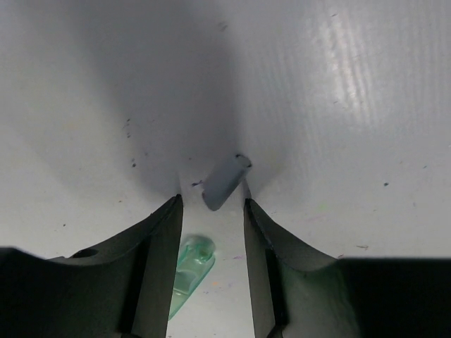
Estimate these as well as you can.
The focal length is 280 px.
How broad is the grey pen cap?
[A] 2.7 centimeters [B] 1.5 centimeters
B
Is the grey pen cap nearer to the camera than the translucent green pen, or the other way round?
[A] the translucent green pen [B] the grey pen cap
B
